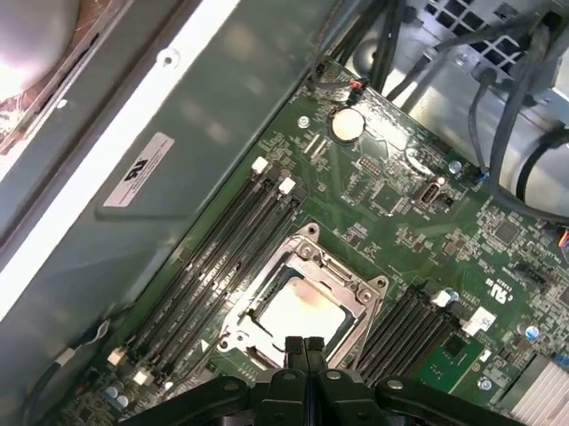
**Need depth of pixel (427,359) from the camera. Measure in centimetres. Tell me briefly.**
Measured from the camera, pixel (427,359) is 21.7 centimetres away.

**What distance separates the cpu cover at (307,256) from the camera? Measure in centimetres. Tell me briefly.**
Relative to the camera, the cpu cover at (307,256) sits at a depth of 22.0 centimetres.

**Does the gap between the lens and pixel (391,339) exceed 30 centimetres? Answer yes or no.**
no

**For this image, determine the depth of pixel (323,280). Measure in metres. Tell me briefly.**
Measured from the camera, pixel (323,280) is 0.219 metres away.

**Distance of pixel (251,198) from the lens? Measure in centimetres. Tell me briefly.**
Measured from the camera, pixel (251,198) is 22.5 centimetres away.

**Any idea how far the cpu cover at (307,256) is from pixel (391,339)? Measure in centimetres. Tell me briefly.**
The distance of the cpu cover at (307,256) from pixel (391,339) is about 7.6 centimetres.

